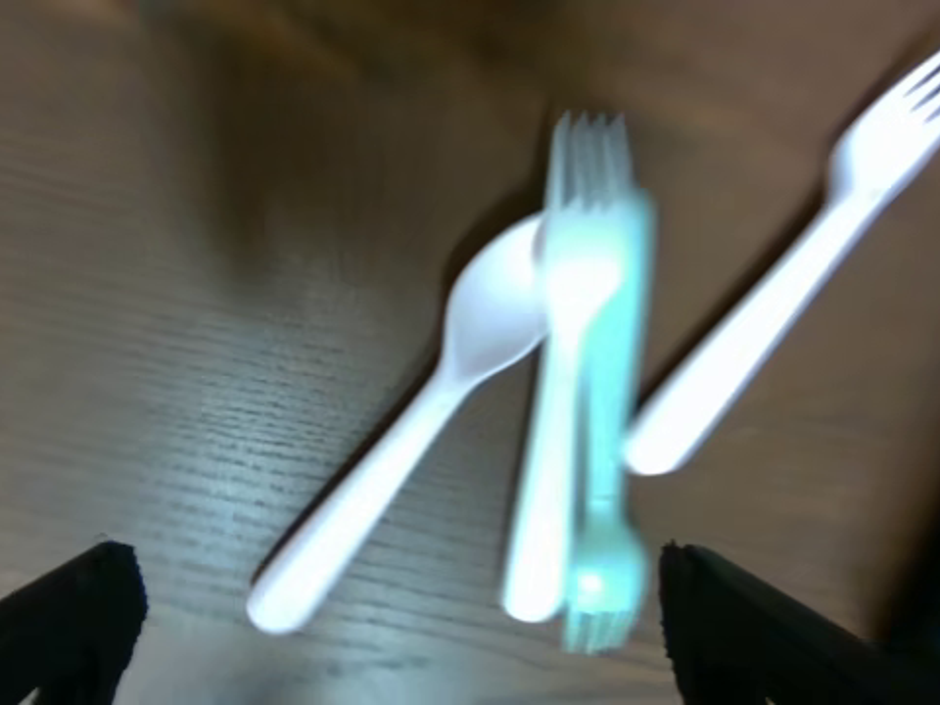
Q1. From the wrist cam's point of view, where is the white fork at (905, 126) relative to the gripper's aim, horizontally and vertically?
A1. 15.6 cm right and 5.0 cm up in the gripper's frame.

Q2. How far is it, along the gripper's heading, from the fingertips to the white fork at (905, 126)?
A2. 13.2 cm from the fingertips.

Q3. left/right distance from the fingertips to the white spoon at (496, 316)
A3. About 3.1 cm right, I think.

